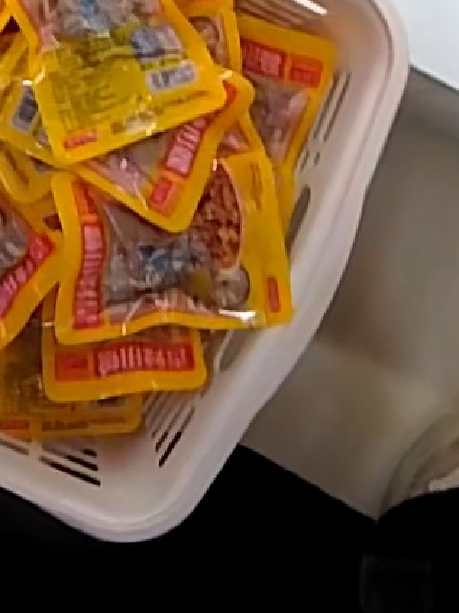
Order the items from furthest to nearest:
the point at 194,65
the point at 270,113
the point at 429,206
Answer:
the point at 429,206
the point at 270,113
the point at 194,65

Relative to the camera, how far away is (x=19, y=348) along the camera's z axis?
451 mm

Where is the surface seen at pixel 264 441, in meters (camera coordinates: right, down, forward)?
(0.027, 0.107, 0.673)

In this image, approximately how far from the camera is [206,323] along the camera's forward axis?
424mm

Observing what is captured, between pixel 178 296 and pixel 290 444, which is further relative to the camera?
pixel 290 444

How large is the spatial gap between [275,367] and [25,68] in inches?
7.64

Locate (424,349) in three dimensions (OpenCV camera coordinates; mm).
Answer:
(154, 34, 673)

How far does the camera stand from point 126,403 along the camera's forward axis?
480 mm

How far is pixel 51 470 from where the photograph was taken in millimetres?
446

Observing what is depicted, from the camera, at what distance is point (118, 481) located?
0.457 metres

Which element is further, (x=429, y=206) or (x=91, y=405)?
(x=429, y=206)

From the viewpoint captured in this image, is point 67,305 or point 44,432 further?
point 44,432

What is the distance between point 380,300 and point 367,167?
27.4 centimetres

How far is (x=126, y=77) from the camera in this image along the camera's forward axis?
38.8cm

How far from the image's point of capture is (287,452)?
2.221 feet

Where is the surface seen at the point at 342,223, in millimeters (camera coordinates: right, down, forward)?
(55, -41, 411)

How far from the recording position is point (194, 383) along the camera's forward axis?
0.435 metres

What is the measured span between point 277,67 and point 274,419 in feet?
1.056

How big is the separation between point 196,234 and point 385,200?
0.890ft

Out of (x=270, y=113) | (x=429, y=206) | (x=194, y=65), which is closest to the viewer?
(x=194, y=65)

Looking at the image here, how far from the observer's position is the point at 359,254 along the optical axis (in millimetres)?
661

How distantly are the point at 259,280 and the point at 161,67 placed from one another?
0.379ft

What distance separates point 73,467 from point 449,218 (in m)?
0.353
